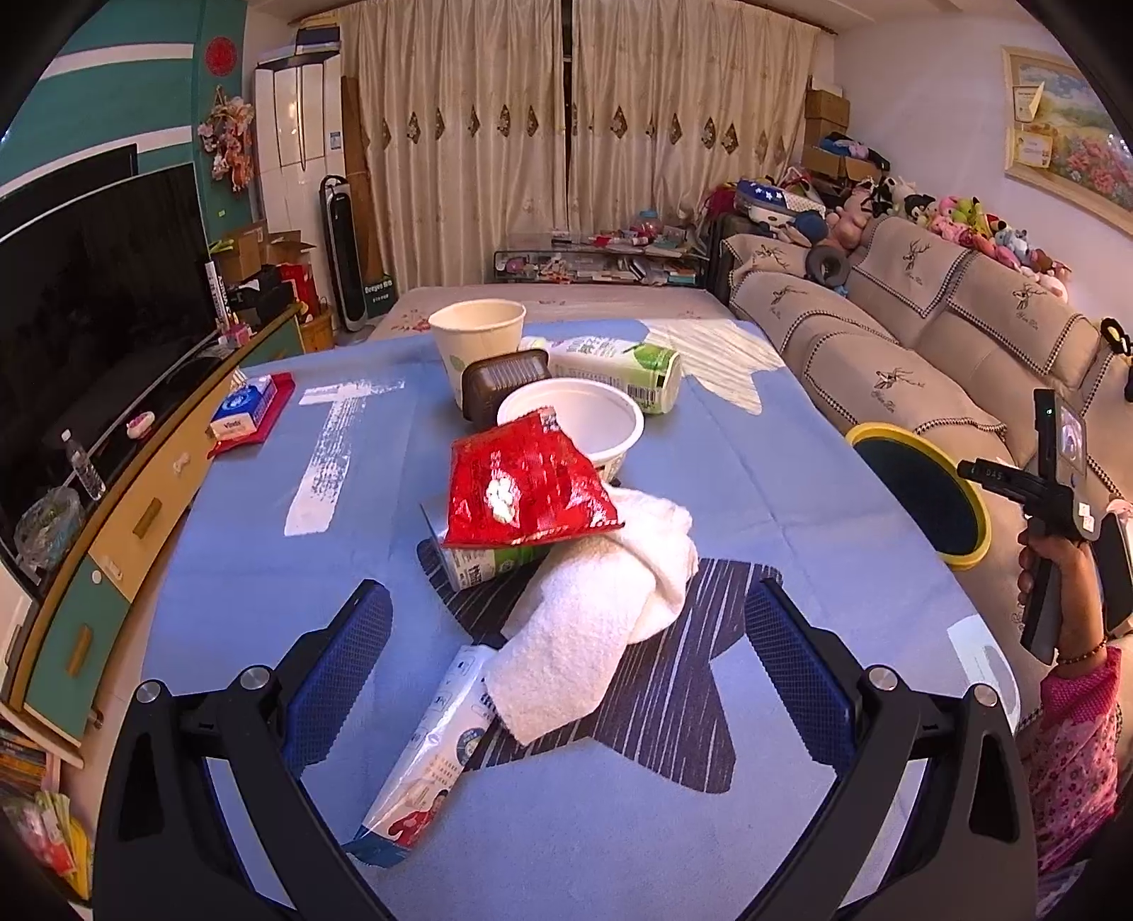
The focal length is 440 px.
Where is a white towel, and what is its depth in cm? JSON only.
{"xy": [611, 589], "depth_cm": 18.8}
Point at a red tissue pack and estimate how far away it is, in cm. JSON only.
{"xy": [521, 484], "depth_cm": 21.7}
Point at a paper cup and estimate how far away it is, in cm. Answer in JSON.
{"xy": [469, 331], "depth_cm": 31.3}
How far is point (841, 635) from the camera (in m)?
0.212
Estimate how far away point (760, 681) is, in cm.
19.7
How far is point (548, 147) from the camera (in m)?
2.186
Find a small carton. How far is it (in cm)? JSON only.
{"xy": [241, 411], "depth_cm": 33.0}
